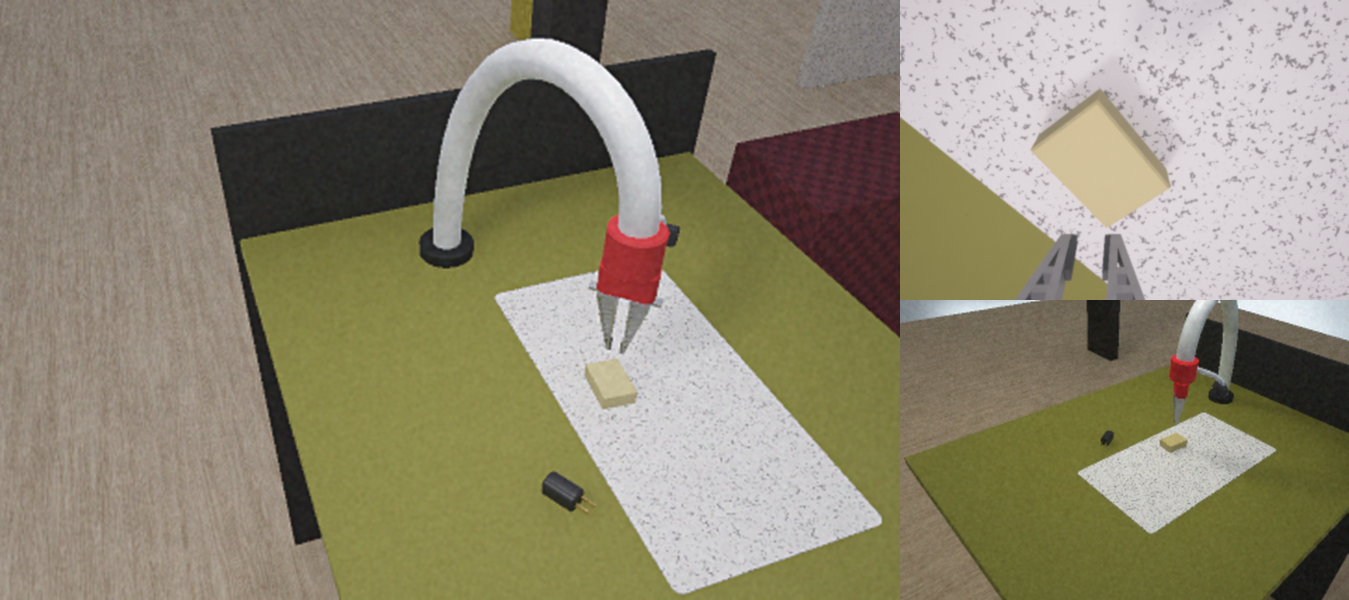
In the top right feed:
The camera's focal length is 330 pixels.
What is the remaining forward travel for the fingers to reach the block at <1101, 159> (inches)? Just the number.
2
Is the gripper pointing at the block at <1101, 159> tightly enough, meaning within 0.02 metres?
yep
